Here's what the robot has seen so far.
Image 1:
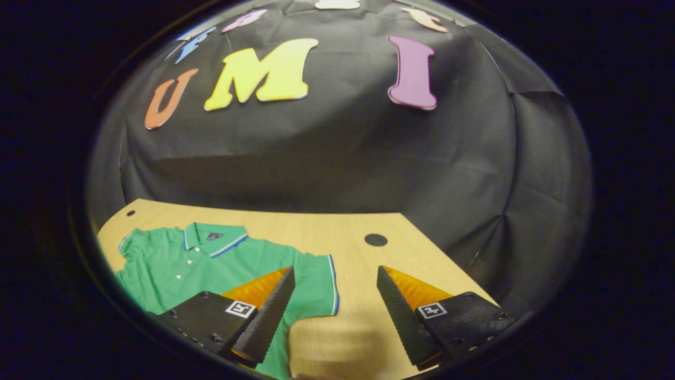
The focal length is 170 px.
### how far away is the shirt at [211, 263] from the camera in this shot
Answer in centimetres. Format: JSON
{"result_cm": 21.4}

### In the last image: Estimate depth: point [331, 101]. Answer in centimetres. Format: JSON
{"result_cm": 35.8}

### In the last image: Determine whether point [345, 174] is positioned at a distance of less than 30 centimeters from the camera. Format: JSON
{"result": false}

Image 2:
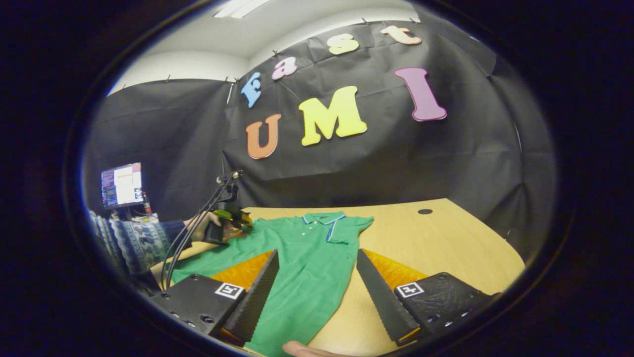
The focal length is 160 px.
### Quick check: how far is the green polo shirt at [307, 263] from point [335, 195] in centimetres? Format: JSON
{"result_cm": 48.7}

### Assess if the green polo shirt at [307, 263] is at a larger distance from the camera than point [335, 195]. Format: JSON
{"result": false}

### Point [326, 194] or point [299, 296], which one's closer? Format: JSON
{"result": "point [299, 296]"}

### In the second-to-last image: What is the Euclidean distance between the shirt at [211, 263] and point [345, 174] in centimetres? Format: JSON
{"result_cm": 39.7}

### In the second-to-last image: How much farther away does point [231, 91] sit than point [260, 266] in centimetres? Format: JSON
{"result_cm": 8.6}

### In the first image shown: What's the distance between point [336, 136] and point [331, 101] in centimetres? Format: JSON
{"result_cm": 10.6}

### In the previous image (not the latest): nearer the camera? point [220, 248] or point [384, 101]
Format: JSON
{"result": "point [220, 248]"}

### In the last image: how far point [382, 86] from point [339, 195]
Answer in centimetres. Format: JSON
{"result_cm": 63.3}

